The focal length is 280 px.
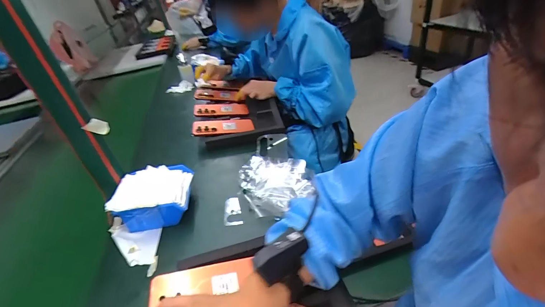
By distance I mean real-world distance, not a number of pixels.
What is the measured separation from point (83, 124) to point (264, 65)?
740 mm

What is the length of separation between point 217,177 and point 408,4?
2368mm

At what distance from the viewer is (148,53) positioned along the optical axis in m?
1.608

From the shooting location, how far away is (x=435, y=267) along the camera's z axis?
269 mm

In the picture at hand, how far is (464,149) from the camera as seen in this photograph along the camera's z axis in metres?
0.224

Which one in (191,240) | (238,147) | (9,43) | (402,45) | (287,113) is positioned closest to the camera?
(9,43)

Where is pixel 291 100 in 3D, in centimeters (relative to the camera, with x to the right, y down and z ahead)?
(6.0, -16.5, 86.8)

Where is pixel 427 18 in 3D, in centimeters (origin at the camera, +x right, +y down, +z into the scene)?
(90.4, -78.7, 161.2)

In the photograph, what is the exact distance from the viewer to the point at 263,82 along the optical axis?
2.954 feet

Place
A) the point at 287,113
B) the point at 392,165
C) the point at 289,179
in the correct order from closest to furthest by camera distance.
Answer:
the point at 392,165
the point at 289,179
the point at 287,113

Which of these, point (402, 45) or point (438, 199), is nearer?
point (438, 199)

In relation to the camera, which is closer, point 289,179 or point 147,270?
point 147,270

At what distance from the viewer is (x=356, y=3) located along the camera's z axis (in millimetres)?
2161

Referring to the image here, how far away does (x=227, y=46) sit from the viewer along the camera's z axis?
1.649m

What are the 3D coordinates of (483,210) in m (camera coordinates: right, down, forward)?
(0.174, 0.047, 0.227)

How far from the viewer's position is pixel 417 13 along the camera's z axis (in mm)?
1735

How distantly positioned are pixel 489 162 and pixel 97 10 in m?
2.658

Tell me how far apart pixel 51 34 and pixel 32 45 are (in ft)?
3.629

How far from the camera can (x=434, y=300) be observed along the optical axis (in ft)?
0.898

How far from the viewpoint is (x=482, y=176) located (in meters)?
0.218

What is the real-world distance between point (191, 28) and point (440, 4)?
4.926 ft

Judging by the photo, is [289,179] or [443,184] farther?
[289,179]

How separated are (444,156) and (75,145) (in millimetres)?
551
